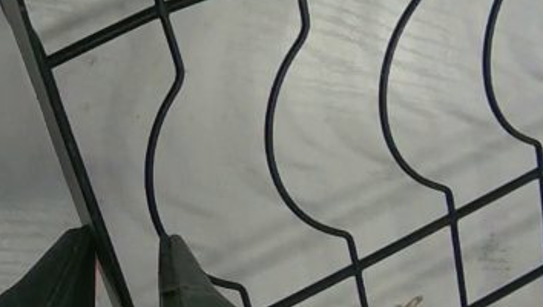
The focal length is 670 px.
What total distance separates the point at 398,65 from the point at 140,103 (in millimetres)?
85

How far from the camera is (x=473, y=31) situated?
0.231 meters

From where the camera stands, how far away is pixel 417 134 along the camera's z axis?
232 mm

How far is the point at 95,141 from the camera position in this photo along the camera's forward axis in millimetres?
179

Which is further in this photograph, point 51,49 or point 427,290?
point 427,290

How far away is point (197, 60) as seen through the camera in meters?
0.187

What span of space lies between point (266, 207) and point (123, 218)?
0.047m

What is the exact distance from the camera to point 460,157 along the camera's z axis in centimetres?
24.4

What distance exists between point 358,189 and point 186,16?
0.084m

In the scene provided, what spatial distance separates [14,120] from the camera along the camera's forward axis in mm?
167

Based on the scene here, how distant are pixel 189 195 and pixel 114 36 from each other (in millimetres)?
53

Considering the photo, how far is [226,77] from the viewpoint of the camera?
19.3cm

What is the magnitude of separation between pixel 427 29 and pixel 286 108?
53 mm

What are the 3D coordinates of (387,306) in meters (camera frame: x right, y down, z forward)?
(0.040, 0.055, 0.249)

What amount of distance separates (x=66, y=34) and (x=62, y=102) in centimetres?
1.8

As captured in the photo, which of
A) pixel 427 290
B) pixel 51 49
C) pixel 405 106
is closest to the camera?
pixel 51 49

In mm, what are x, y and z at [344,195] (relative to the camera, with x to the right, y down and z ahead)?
(23, 14, 225)

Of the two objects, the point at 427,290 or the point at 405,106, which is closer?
the point at 405,106

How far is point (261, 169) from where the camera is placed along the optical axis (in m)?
0.207

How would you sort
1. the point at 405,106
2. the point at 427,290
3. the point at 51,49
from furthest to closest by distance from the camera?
the point at 427,290, the point at 405,106, the point at 51,49

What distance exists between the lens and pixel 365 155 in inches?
8.83

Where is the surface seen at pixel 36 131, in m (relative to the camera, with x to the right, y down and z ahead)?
(-0.063, -0.006, 0.170)
